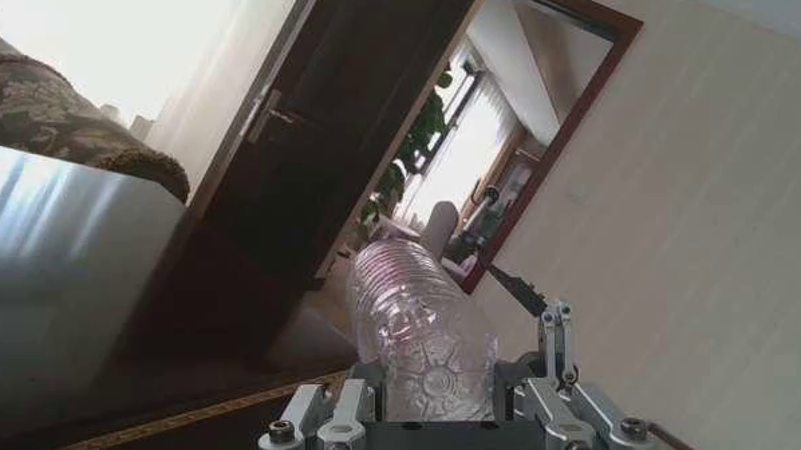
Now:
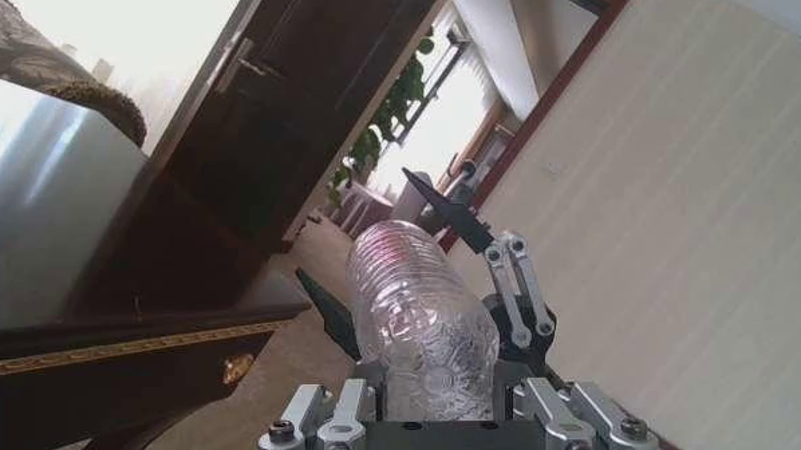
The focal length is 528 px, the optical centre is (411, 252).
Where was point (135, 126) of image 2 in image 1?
[181, 185]
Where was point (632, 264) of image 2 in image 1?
[665, 285]
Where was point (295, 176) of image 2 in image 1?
[325, 215]
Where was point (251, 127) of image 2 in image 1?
[281, 172]
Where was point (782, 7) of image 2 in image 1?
[798, 22]
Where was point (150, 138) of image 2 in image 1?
[188, 189]
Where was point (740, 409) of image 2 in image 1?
[789, 428]
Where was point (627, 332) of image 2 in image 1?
[665, 354]
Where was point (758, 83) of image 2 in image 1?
[780, 98]
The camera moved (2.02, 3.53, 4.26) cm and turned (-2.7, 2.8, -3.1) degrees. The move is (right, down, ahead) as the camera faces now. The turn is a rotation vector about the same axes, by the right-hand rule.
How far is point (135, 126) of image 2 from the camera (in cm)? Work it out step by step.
Match in image 1: (181, 185)
Lens distortion: small
Corrected for the turn = (181, 185) rotated by (2.7, -2.8, 3.1) degrees = (152, 144)
Disparity in y = 144 - 126 = 18 px
Pixels from centre = 144 - 252 = -108 px
Depth = (focal length × move down - pixels from centre × move ahead) / disparity = (528 × 3.53 - (-108) × 4.26) / 18 = (1863.84 - (-460.08)) / 18 = 2323.92 / 18 = 129.1 cm
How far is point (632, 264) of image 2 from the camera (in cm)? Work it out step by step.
Match in image 1: (665, 285)
Lens distortion: small
Corrected for the turn = (665, 285) rotated by (2.7, -2.8, 3.1) degrees = (632, 272)
Disparity in y = 272 - 264 = 8 px, too small to triangulate
Depth ≈ 220.9 cm
